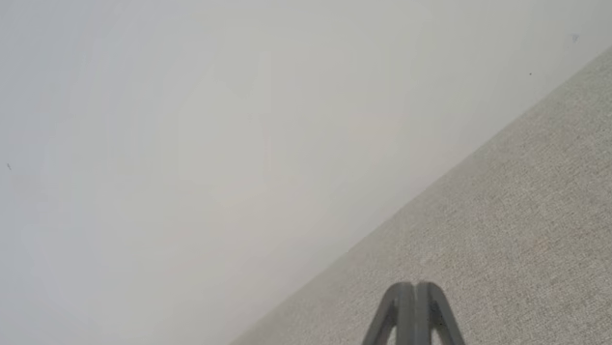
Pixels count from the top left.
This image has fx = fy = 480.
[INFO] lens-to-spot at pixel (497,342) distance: 0.215 meters
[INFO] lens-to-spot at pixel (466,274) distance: 0.271 meters
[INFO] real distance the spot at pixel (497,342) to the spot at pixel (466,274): 0.060 meters
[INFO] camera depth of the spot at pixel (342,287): 0.404 meters
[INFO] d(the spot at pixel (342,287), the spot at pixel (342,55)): 0.262 meters
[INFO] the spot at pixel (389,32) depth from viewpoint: 0.527 meters
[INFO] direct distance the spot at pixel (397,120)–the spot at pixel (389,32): 0.096 meters
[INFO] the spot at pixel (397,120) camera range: 0.550 meters
